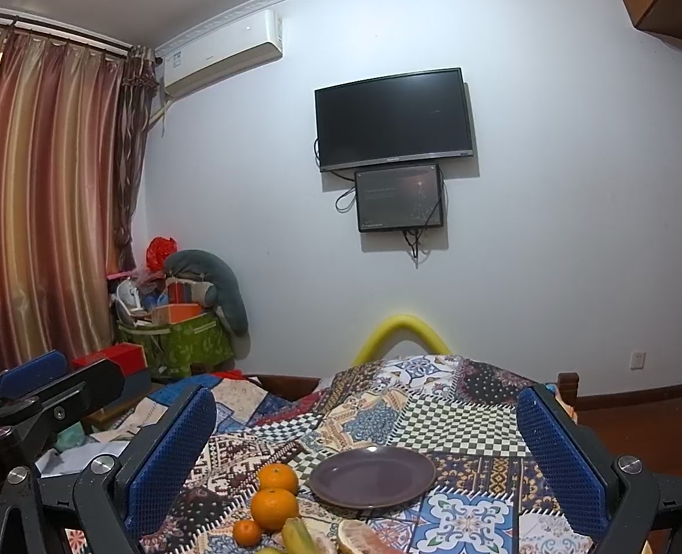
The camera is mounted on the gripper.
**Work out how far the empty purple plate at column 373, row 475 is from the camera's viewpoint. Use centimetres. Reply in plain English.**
Seen from the camera, the empty purple plate at column 373, row 475 lies at a depth of 49.8 centimetres.

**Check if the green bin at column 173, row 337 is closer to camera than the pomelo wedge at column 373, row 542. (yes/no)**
No.

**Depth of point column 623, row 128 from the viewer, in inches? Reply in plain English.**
Point column 623, row 128 sits 47.0 inches from the camera.

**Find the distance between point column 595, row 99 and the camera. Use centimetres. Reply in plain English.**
The depth of point column 595, row 99 is 122.4 centimetres.

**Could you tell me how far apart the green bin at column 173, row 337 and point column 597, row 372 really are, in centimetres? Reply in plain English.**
Straight-line distance, the green bin at column 173, row 337 to point column 597, row 372: 212.2 centimetres.

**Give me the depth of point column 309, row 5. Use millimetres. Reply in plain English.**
In this image, the depth of point column 309, row 5 is roughly 1628 millimetres.

